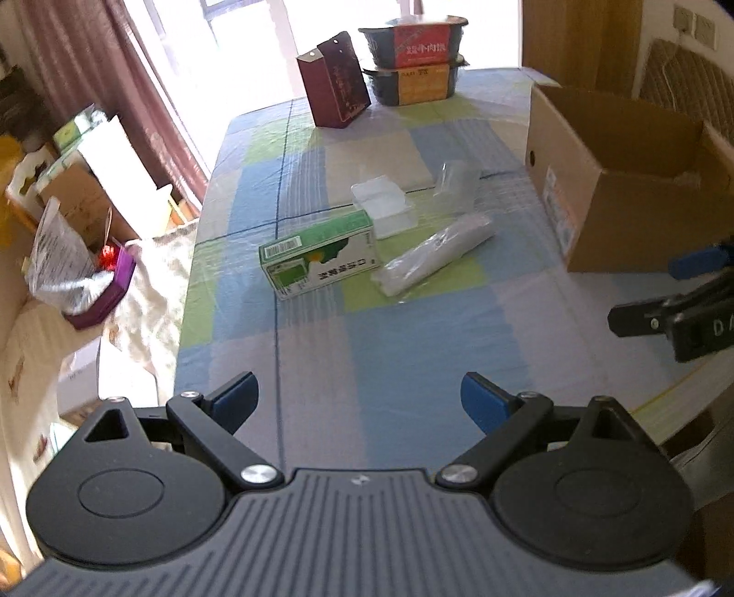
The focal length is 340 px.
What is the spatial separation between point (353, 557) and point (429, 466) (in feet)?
0.726

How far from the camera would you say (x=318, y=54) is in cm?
45.2

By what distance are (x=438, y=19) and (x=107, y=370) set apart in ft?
2.831

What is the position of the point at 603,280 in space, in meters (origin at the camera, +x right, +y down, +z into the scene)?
(0.262, -0.014, 0.301)

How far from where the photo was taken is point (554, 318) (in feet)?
0.950

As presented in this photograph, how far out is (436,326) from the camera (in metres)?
0.309

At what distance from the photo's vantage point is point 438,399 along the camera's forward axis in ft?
0.875

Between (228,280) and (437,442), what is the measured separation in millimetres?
293

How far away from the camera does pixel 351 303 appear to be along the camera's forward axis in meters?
0.341

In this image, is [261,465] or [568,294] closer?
[261,465]

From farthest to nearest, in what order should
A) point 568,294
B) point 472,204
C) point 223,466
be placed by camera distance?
1. point 472,204
2. point 568,294
3. point 223,466

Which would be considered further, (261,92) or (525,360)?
(261,92)

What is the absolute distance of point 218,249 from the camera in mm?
429

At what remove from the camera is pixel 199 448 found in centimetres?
7.0

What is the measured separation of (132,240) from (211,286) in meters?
0.874

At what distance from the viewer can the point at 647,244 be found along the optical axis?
0.259 metres

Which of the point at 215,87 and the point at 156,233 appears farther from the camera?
the point at 215,87

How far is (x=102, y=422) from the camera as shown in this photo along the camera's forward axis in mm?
71

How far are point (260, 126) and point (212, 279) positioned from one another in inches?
16.36

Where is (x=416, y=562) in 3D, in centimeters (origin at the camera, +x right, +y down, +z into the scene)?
(0.8, 4.0, 3.9)

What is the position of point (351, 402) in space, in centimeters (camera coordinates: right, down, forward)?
(-0.8, 9.1, 27.9)

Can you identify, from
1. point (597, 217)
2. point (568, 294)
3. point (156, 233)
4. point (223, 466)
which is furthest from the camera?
point (156, 233)

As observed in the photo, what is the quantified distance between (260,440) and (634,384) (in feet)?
1.117
